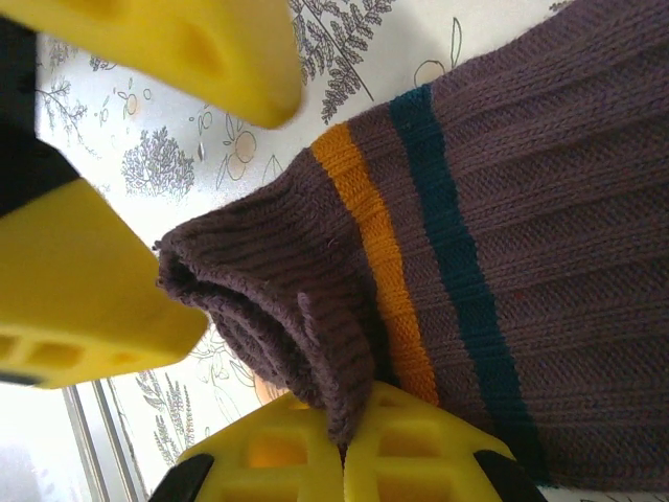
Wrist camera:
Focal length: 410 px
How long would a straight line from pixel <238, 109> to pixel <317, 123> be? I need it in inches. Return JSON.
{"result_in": 2.4}
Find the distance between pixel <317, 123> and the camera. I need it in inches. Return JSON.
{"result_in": 4.7}
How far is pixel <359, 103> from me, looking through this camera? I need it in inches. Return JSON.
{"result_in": 4.4}
